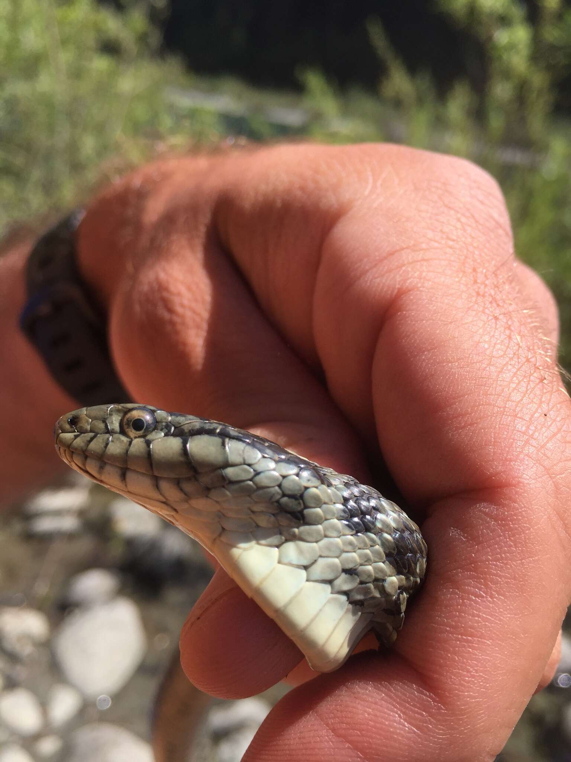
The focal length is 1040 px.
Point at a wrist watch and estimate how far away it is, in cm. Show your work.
Pixel: (68, 319)
Endpoints: (44, 234), (91, 403)
Size in the image = √((91 - 44)² + (403 - 234)²) = 175 px
Real size ≈ 4.5 cm
Distance = focal length · real size / size in the image = 1040 · 4.5 / 175 = 26.7 cm
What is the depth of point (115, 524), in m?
0.378
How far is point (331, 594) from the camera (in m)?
0.178
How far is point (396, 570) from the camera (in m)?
0.181
